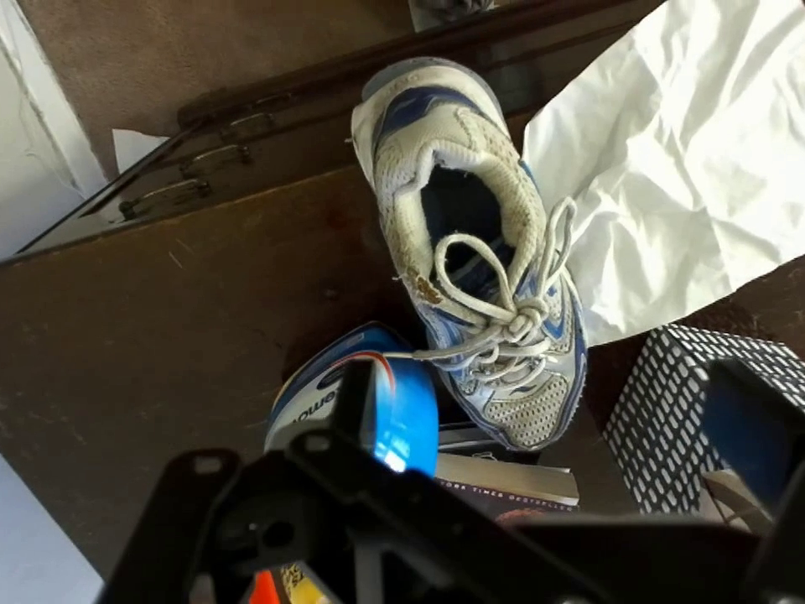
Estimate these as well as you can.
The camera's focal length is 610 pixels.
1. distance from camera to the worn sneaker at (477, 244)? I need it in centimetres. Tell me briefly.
The distance between the lens and the worn sneaker at (477, 244) is 30.3 centimetres.
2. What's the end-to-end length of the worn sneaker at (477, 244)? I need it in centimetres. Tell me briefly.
The estimate for the length of the worn sneaker at (477, 244) is 25.4 centimetres.
